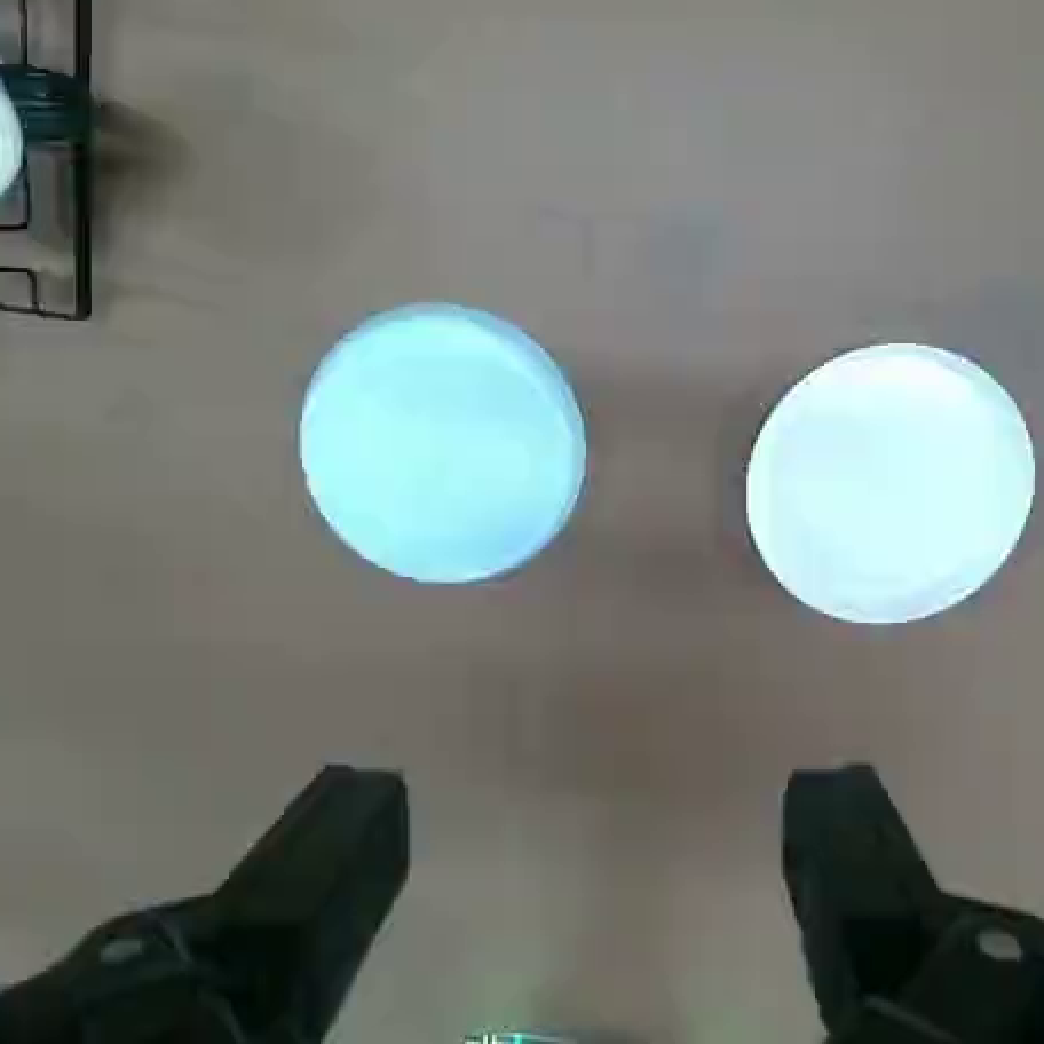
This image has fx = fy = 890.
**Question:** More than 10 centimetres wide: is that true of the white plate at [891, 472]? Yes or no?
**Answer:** yes

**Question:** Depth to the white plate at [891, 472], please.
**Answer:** Around 57.3 centimetres.

